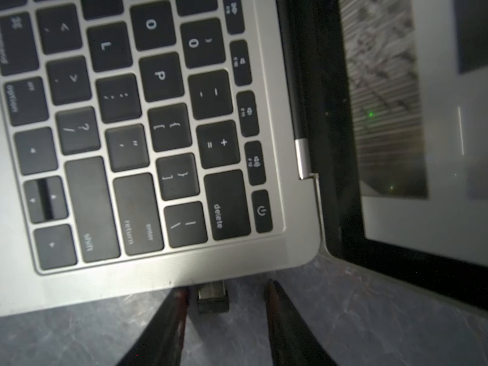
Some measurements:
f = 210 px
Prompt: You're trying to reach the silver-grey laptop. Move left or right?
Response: Left

